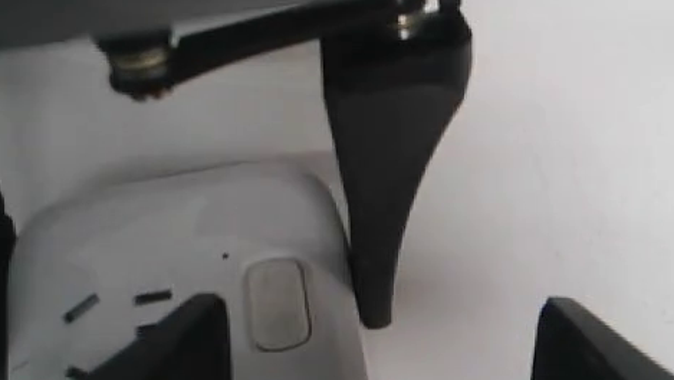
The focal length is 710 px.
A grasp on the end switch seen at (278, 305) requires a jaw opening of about 1.3 centimetres.
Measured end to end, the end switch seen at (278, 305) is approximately 1.9 centimetres.
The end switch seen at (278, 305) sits 15.0 centimetres from the camera.
